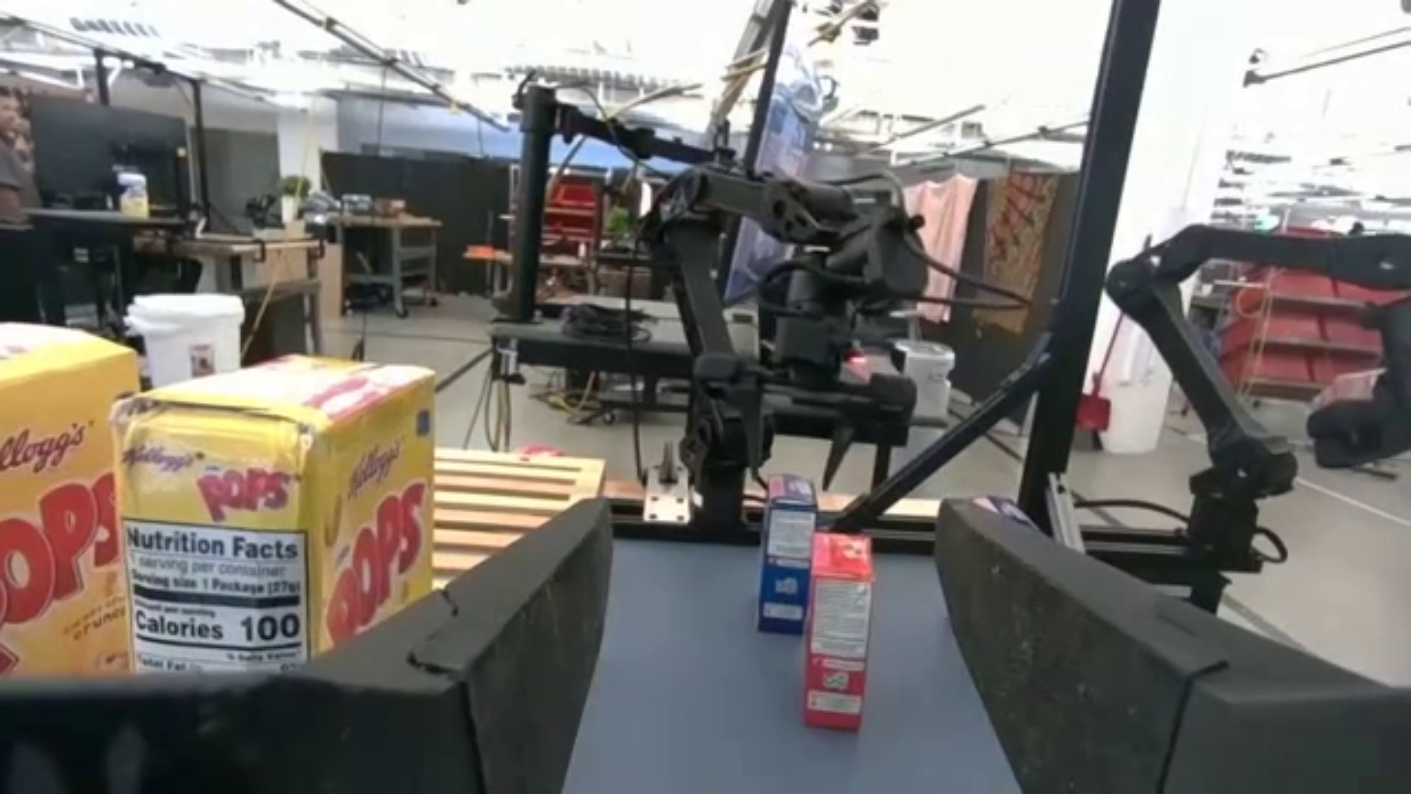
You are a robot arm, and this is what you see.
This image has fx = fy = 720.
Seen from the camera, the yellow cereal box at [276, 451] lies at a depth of 5 in.
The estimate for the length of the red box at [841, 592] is 5 in.
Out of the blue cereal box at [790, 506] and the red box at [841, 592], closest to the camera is the red box.
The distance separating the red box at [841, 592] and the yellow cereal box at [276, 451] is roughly 15 in.
